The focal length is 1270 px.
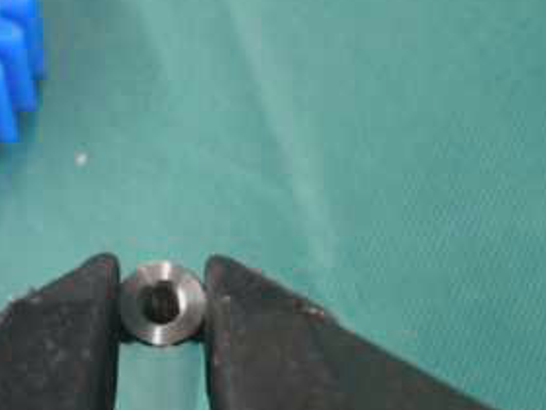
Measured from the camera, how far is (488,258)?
0.933 feet

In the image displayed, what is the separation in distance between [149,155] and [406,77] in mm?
64

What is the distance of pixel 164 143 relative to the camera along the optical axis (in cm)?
29.1

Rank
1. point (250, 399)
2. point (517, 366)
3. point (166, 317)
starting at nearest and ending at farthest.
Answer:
point (250, 399) < point (166, 317) < point (517, 366)

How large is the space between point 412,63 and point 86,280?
0.181m

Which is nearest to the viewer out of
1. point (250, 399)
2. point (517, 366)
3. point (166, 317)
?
point (250, 399)

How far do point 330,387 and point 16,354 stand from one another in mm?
29

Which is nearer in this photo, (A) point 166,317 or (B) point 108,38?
(A) point 166,317

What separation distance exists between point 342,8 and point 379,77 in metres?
0.021

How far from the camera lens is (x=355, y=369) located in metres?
0.113

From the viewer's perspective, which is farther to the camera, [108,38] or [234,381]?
[108,38]

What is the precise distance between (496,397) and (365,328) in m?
0.031

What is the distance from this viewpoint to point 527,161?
0.970 ft

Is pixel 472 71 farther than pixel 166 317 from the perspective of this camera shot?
Yes

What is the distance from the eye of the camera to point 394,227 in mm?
286

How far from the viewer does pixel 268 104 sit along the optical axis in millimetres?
298

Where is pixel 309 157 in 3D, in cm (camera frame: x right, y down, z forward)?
(0.8, -1.1, 29.2)

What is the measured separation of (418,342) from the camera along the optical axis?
0.274 m

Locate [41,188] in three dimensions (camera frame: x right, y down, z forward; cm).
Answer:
(-5.2, -0.4, 28.4)

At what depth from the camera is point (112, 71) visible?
0.980ft

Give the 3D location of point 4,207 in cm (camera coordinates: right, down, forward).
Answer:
(-6.0, 0.1, 28.1)

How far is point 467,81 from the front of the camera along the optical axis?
0.304 m

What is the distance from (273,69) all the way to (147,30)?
32 mm
